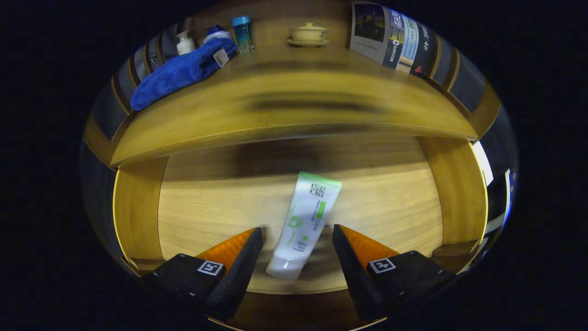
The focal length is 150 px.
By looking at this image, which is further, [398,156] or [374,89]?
[398,156]

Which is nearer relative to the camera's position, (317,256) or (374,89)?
(374,89)

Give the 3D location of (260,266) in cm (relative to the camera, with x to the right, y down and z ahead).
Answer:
(-4.8, 13.7, 15.0)

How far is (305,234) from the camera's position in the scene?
0.148m

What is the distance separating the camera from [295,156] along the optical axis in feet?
0.702

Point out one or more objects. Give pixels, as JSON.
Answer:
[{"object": "saucer", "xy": [308, 43]}]

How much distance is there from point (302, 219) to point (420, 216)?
0.188 meters

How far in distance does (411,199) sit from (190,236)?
340 mm

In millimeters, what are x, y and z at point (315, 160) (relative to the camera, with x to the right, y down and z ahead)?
(24, -19, 211)

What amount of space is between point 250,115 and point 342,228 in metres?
0.141

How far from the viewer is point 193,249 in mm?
151

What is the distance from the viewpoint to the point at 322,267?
14.8 centimetres

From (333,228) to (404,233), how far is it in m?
0.113

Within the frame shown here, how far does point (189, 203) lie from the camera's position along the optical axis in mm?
181

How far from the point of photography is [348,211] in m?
0.178

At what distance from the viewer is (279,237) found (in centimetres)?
15.1

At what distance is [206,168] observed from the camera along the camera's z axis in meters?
0.207
